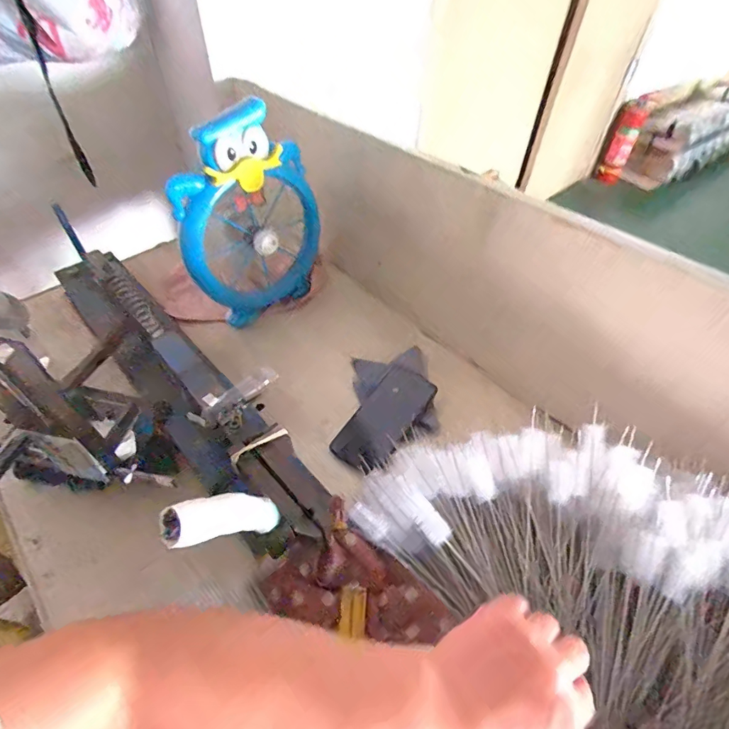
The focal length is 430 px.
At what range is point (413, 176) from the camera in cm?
73.9

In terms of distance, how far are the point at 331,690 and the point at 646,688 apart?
30.0cm

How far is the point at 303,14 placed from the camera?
1020mm

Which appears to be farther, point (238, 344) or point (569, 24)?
point (569, 24)

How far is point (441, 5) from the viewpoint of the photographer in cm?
131.5

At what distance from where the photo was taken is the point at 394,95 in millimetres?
1417

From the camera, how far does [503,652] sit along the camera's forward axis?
27.1 centimetres

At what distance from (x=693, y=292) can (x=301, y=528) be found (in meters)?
0.47

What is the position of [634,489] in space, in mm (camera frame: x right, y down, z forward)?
(239, 111, 384)

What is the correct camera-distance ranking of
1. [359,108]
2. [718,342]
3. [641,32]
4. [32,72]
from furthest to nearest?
1. [641,32]
2. [359,108]
3. [32,72]
4. [718,342]

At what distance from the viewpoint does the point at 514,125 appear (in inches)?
75.14

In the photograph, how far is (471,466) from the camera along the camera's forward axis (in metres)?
0.42

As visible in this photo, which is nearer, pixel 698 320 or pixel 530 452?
pixel 530 452

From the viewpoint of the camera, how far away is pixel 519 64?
66.55 inches

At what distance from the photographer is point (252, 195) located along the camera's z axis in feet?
2.09

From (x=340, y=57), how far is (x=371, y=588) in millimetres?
1320

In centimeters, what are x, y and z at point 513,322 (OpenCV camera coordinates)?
(22.9, -6.5, 66.3)

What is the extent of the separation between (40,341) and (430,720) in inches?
28.63

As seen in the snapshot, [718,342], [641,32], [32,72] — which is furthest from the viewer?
[641,32]

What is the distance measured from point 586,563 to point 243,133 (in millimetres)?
634

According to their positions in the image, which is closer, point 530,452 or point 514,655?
point 514,655

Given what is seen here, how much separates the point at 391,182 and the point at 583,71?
1853 mm

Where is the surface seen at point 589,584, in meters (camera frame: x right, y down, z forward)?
(0.208, 0.203, 0.399)
